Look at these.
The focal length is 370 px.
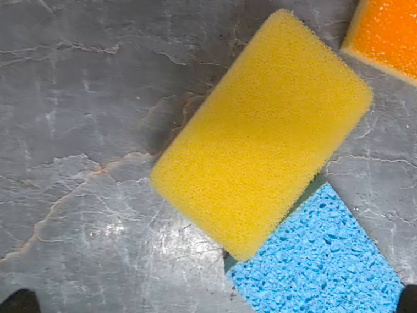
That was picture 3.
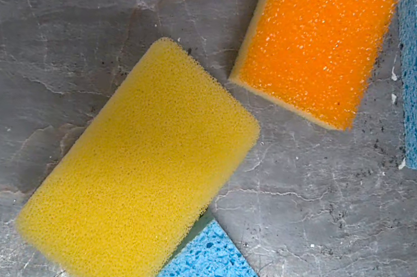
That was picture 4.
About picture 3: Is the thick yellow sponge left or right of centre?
right
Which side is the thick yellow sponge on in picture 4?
left
